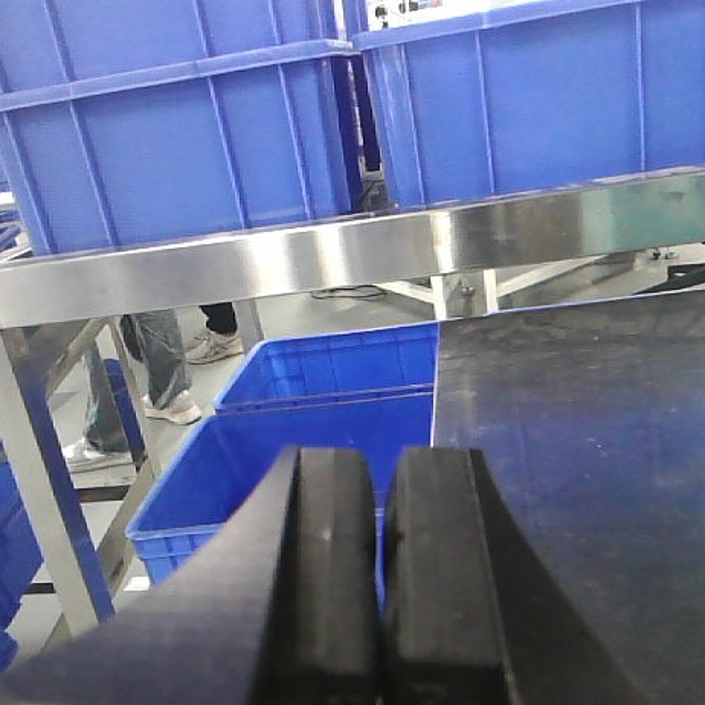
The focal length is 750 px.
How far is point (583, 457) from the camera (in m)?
0.435
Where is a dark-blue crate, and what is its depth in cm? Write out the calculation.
Pixel: (231, 136)
Opposite edges: (12, 181), (343, 125)
Apparent span = sqrt((343 - 12)^2 + (181 - 125)^2) = 336 px
True span ≈ 32.0 cm
Distance = focal length * true span / apparent span = 750 * 32.0 / 336 = 71.4 cm
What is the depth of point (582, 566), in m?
0.347
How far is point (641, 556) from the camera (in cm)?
34.7
